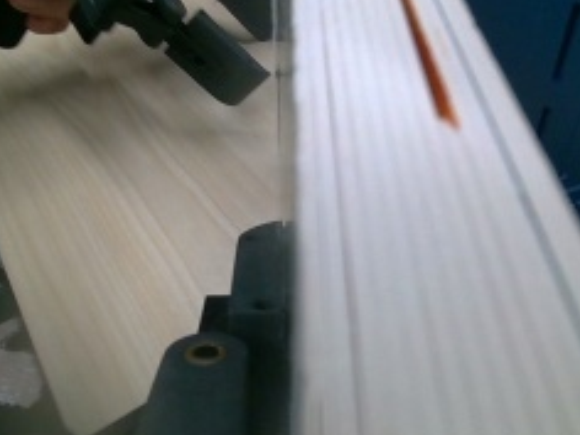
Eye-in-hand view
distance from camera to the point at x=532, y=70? The depth is 6.7 in.
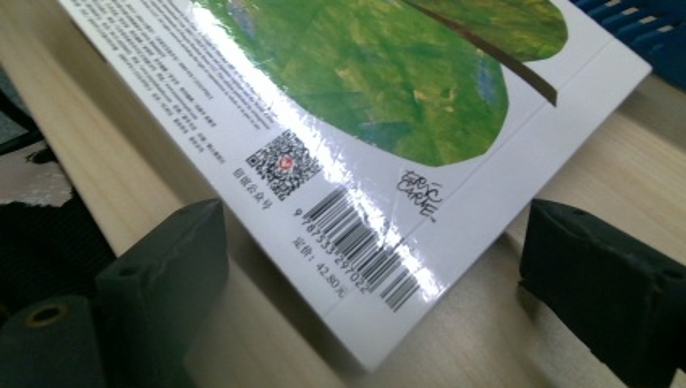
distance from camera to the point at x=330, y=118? The depth is 3.9 in.
